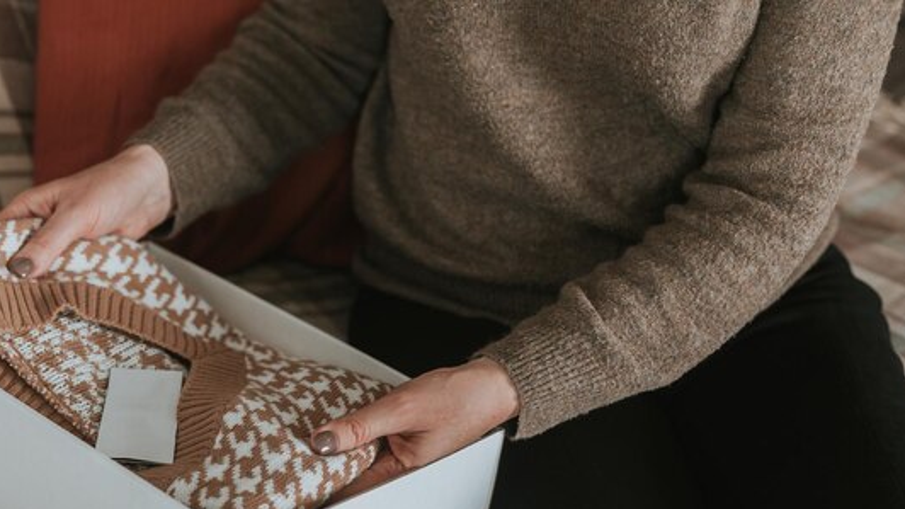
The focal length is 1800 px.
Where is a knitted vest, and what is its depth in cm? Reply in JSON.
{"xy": [150, 332], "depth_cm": 136.7}
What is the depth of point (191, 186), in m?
1.545
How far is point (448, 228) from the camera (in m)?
1.571
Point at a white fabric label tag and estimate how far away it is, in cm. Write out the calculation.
Location: (140, 416)
Edge pixels: (130, 458), (150, 371)
Apparent size = √((150 − 130)² + (458 − 371)²) = 89 px
Real size ≈ 6.4 cm
Distance from the camera = focal length × real size / apparent size = 1800 × 6.4 / 89 = 129.4 cm
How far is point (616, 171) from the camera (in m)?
1.501
